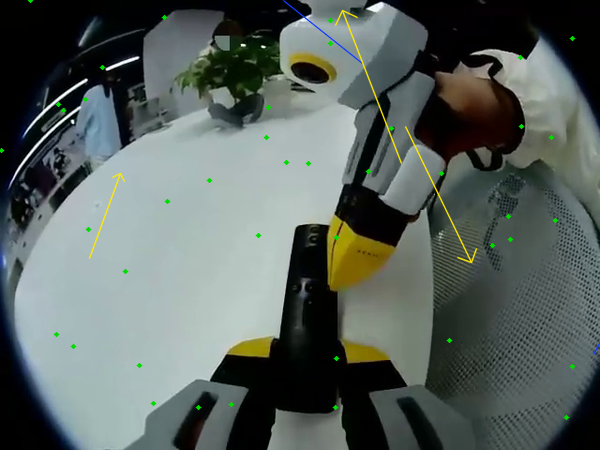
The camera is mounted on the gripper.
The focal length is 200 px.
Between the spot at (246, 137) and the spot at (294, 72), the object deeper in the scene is the spot at (246, 137).
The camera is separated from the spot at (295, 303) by 11.9 cm.
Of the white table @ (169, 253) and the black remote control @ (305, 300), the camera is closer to the black remote control.
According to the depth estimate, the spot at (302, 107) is 66.7 cm from the camera.
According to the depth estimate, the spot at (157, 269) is 15.5 cm from the camera.
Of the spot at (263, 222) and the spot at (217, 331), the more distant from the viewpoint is the spot at (263, 222).
